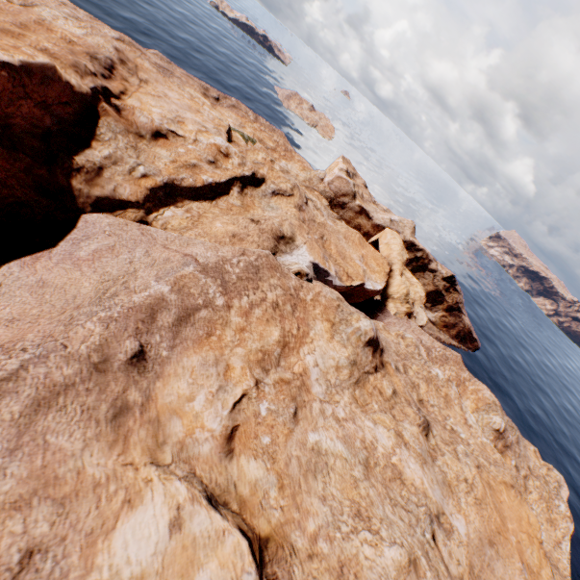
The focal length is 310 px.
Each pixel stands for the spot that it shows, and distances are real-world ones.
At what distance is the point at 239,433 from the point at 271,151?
169ft

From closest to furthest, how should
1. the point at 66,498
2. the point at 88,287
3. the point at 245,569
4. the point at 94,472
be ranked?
the point at 66,498 → the point at 94,472 → the point at 245,569 → the point at 88,287

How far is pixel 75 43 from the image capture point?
2653 centimetres

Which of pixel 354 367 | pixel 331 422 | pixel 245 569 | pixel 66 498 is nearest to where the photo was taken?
pixel 66 498

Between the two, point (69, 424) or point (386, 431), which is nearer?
point (69, 424)

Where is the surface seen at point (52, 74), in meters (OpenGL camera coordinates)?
(-15.79, 14.36, -20.18)

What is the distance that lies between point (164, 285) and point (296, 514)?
13.9 m

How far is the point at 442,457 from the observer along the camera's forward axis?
24550 millimetres

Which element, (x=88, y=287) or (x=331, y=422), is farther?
(x=331, y=422)

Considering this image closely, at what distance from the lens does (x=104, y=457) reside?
11.9 m

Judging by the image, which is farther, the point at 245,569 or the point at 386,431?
the point at 386,431

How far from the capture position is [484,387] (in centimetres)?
4326

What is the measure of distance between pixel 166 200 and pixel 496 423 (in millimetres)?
46242

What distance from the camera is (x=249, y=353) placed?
64.8 ft

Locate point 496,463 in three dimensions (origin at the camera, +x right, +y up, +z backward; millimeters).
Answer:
(18299, -15258, -27535)

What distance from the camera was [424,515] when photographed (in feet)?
63.0

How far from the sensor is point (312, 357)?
23509 mm

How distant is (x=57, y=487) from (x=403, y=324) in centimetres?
4420

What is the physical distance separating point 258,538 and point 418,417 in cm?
1763

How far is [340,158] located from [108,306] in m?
68.3

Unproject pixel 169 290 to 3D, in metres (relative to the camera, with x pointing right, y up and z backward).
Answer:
(-6.96, 0.03, -17.82)

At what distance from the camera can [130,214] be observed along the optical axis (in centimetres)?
2456

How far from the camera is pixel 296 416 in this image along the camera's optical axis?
19751 millimetres
